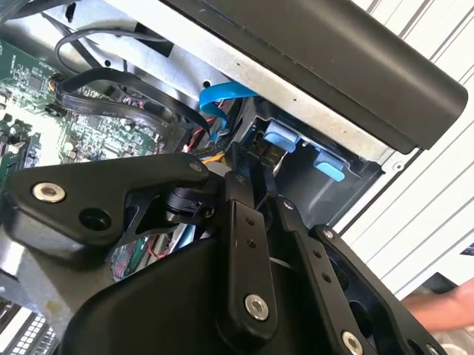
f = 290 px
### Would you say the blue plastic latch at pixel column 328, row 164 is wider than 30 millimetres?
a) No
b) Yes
a

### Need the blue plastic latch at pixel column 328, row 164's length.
15 millimetres.

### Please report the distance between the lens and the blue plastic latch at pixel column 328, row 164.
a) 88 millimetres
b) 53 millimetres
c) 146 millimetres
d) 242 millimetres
c

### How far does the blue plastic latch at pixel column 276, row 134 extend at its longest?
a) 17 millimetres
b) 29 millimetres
a

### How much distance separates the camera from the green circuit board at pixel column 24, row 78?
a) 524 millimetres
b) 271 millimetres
b

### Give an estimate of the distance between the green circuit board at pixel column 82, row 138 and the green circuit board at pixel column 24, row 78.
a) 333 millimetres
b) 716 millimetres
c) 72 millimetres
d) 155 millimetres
c

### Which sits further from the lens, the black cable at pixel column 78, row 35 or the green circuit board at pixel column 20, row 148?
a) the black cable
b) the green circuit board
b

